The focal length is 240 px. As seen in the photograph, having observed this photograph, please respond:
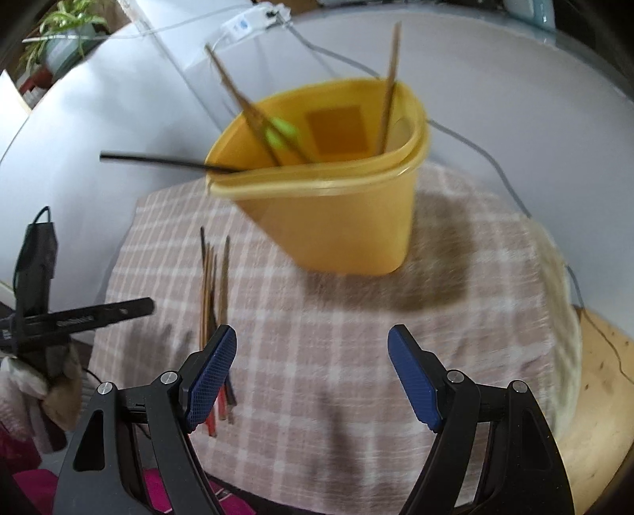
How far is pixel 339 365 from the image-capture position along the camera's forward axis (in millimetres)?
196

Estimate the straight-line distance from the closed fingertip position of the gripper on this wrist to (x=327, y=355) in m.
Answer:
0.088

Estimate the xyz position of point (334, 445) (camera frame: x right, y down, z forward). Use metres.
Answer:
(0.018, 0.154, 0.164)

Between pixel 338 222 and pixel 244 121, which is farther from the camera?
pixel 244 121

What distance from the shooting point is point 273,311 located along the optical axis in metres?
0.239

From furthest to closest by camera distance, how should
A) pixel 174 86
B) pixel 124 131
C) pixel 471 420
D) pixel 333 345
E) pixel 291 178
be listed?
pixel 174 86 > pixel 124 131 > pixel 333 345 > pixel 291 178 > pixel 471 420

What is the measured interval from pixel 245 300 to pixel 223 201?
17.2cm

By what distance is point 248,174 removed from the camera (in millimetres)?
120

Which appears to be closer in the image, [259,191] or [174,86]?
[259,191]

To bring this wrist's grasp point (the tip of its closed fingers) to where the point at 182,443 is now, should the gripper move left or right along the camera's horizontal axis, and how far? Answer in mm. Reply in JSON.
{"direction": "left", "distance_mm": 34}

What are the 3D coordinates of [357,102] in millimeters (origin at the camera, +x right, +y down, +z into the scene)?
(36, -128, 163)

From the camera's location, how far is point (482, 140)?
0.219 metres

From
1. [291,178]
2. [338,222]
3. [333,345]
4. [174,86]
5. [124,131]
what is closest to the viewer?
[291,178]

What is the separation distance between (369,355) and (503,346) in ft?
0.391

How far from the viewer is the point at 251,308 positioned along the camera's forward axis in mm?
249

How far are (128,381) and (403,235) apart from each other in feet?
1.326

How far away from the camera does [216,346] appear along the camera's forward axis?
88 mm

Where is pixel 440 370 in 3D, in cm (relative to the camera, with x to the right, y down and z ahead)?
(4.5, 3.8, 7.1)

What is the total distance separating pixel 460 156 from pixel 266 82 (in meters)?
0.337

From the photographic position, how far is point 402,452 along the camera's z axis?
0.143 meters

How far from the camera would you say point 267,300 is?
0.247 m

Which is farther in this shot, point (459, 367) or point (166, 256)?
point (166, 256)

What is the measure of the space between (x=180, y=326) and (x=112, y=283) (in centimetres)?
25.7

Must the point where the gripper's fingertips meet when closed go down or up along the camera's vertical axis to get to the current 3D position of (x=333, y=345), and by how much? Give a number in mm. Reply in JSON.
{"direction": "down", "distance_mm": 36}

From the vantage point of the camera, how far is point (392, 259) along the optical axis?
194mm

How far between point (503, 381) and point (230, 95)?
0.623m

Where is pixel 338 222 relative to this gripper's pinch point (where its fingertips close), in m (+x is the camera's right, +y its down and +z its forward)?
(0.014, -0.060, 0.012)
